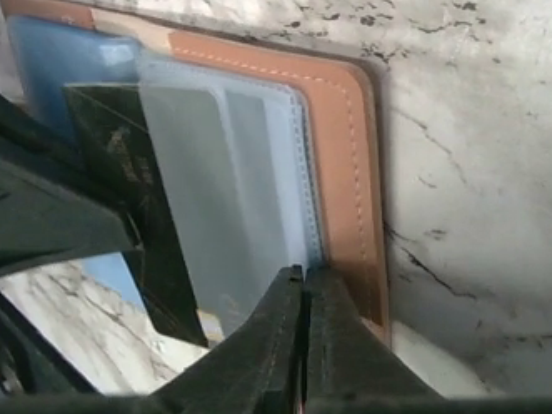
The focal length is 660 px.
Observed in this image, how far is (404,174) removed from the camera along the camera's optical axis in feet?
0.415

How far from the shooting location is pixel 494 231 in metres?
0.115

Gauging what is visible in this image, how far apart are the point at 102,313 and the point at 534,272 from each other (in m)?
0.226

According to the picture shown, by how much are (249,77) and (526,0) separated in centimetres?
6.5

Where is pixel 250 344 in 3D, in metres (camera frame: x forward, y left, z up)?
(0.099, 0.004, -0.021)

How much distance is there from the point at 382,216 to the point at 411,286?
0.016 m

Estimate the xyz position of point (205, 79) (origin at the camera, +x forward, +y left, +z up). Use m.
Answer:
(0.150, 0.016, 0.029)

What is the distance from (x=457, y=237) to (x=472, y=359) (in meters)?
0.029

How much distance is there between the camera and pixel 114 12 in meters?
0.179

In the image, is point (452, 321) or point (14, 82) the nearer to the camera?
point (452, 321)

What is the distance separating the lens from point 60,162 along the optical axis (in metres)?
0.188

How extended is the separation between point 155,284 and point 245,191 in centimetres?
6.2

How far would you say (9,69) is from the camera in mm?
262

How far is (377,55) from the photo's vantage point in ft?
0.392

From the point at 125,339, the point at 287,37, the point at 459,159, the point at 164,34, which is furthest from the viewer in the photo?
the point at 125,339

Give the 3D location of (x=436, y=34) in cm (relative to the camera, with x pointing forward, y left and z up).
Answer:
(10.8, -2.7, 2.9)

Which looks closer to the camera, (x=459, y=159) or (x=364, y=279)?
(x=459, y=159)

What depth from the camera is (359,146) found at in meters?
0.127

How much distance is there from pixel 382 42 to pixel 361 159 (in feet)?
0.077

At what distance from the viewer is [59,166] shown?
0.186 m

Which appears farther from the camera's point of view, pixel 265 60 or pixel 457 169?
pixel 265 60

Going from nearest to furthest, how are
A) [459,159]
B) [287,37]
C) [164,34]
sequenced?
1. [459,159]
2. [287,37]
3. [164,34]

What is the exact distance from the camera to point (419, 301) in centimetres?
13.8
